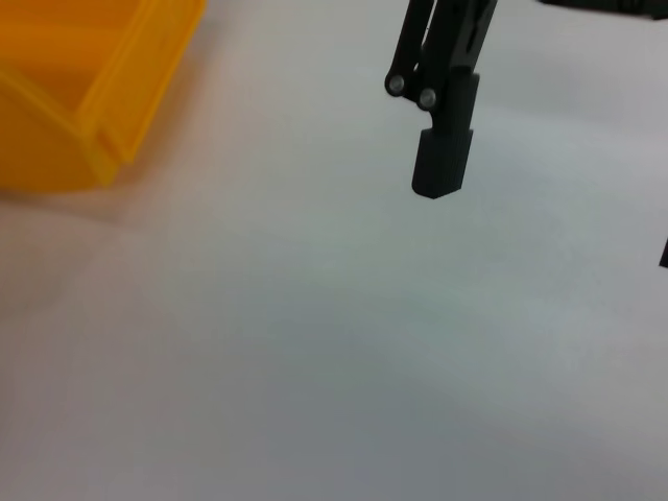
Depth of the point at column 566, row 397 from the viewer, in millimetres? Write numbers in words.
two hundred thirty millimetres
What's the camera's distance to the point at column 629, row 326, in millimetres? Write numbers in words.
two hundred forty-three millimetres
how far is it the point at column 414, row 294 to the point at column 374, row 239
Give it in millimetres. Write numbers in words.
thirty-one millimetres
In three-dimensional space, how far apart are the point at column 127, row 444 and the point at column 29, row 124, in millimetres? Write numbers in words.
one hundred twenty-one millimetres
Quick one: depth of the point at column 127, row 444, in millimetres? Write numbers in words.
two hundred thirty-one millimetres
What's the camera depth reading for the point at column 277, row 415, in millimetres? Write numbers in words.
two hundred thirty-three millimetres
